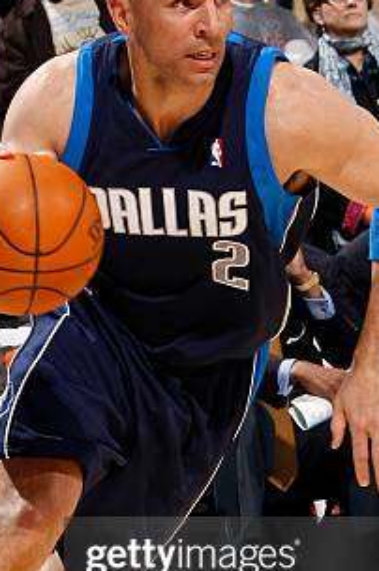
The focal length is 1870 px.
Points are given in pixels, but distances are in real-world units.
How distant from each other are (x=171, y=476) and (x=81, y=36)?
5130 millimetres

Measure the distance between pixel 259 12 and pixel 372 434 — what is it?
17.6 ft

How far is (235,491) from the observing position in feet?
25.4

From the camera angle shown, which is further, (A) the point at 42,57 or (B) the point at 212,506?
(A) the point at 42,57

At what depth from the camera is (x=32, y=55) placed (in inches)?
365

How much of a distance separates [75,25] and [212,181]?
5137mm

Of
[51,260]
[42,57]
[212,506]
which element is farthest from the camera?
[42,57]

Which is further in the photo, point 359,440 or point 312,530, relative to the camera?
point 312,530

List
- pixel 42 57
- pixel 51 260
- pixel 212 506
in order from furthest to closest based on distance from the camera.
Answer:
pixel 42 57, pixel 212 506, pixel 51 260

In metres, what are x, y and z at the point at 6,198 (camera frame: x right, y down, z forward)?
(-0.38, -0.18, 3.90)

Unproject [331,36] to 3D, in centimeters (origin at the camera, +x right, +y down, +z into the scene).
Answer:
(67, -117, 891)

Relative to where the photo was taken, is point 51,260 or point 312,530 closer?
point 51,260

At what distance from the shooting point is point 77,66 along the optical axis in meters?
4.39

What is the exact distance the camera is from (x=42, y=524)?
4005 millimetres

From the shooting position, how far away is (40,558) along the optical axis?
402 centimetres

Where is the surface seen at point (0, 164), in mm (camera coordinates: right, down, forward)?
(-397, -254, 3952)

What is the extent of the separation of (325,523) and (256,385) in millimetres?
3430

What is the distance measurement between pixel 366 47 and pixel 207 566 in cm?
267

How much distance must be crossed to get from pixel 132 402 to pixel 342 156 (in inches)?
29.3

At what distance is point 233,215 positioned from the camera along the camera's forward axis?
4321mm

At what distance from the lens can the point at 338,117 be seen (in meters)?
4.25

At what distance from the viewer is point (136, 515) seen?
4542mm

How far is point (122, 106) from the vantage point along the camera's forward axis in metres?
4.33
